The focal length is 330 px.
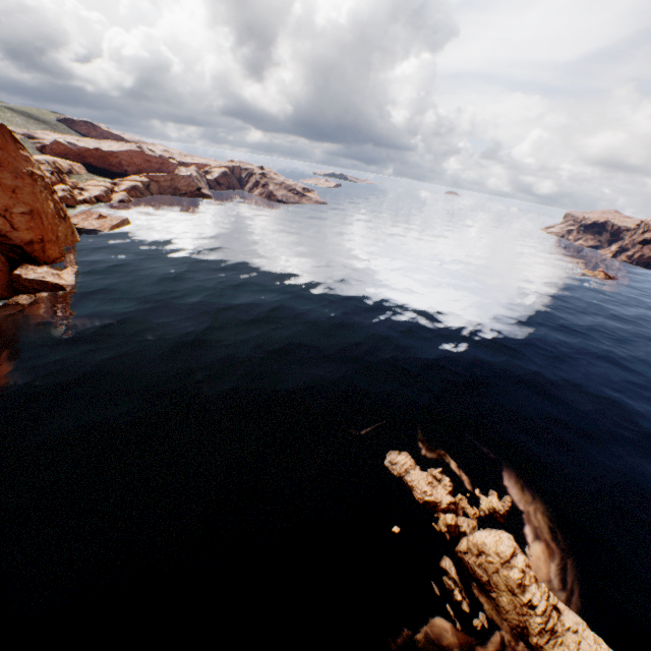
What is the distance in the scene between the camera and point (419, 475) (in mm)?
25297

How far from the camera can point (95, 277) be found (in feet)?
160

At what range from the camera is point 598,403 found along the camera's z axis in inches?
1529

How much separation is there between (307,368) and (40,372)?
82.4ft

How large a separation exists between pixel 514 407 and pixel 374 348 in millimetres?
16885

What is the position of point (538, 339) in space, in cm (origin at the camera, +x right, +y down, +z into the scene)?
(3425, 221, 5231)

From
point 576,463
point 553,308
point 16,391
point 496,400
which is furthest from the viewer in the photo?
point 553,308

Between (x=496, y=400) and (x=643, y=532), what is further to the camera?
(x=496, y=400)

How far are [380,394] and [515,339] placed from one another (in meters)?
29.5

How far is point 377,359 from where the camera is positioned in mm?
40219

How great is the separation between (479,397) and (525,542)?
52.4 feet

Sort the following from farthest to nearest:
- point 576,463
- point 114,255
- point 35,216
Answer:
point 114,255, point 35,216, point 576,463

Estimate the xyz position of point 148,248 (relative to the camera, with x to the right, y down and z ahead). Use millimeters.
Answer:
(-34218, -14805, 62750)

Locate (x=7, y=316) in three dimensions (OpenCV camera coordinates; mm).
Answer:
(-35858, -975, 36719)

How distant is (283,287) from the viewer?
55.8 meters

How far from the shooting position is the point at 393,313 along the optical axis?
52.8 meters

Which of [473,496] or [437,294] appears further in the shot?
[437,294]

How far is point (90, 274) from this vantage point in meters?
49.4

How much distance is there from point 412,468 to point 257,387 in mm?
16055

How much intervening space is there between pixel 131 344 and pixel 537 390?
4744 centimetres

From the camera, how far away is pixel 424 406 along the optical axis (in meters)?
33.6

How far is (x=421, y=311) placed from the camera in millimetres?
55219
